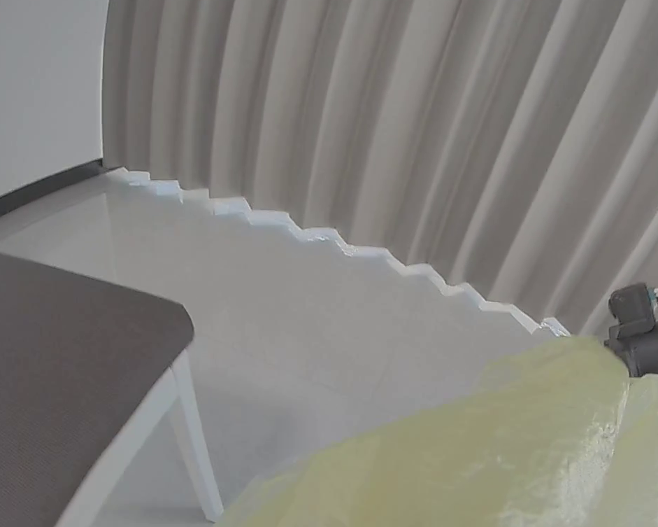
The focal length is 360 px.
[request] Point (133,483) — depth? Roughly is fine. Spell it out.
[reply] Fifty-nine centimetres
[request] How far would I have to move to get from point (336,85) to point (133,483) in a straight line? Roughly is fine. Spell it out.
[reply] One hundred thirty-two centimetres
[request] Estimate depth: point (526,64). Roughly is fine. Spell it out.
[reply] One hundred one centimetres
[request] Please tell me the depth of point (111,302) as seen from the camera. Roughly is fine. Spell it out.
[reply] Thirty-five centimetres
